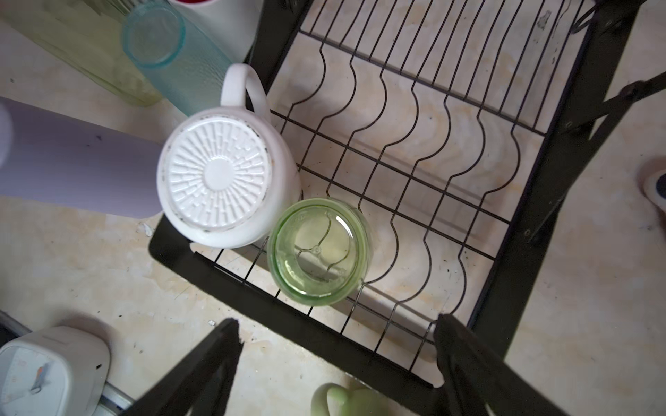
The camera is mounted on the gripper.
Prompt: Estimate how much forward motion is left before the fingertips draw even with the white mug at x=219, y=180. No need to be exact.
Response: 8 centimeters.

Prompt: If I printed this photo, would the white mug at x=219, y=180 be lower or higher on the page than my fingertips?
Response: Higher.

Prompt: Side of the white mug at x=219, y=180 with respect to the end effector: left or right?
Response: Left.

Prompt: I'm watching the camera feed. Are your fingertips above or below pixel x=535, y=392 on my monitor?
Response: Above.

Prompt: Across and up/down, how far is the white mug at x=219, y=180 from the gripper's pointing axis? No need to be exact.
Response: 8 centimeters to the left, then 3 centimeters up.

